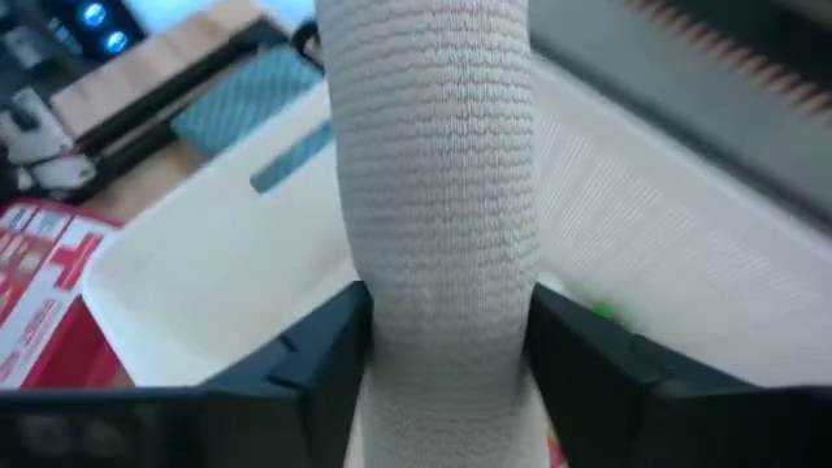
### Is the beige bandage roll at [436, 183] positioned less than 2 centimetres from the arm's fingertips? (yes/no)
no

